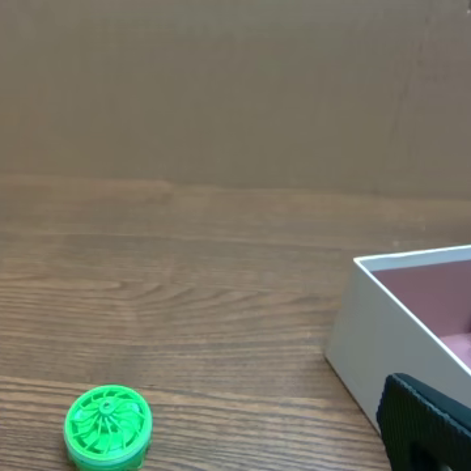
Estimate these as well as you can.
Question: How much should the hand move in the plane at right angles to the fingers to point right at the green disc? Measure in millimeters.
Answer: 38 to the left / 131 down

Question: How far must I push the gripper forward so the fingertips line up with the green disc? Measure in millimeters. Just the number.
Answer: 99

